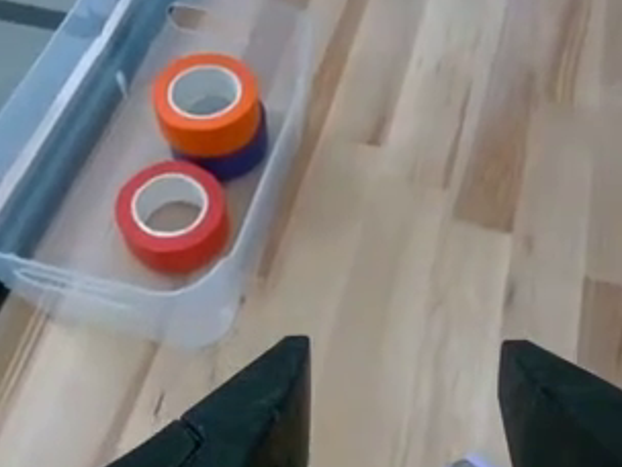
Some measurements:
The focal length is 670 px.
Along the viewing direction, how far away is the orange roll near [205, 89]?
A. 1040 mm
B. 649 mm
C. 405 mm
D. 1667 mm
C.

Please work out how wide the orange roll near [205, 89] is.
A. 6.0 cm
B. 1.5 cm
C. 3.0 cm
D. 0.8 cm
A.

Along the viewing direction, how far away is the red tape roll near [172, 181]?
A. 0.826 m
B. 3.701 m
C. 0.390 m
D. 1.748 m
C.

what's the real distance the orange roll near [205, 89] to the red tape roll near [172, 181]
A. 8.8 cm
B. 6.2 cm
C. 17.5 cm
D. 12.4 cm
B.

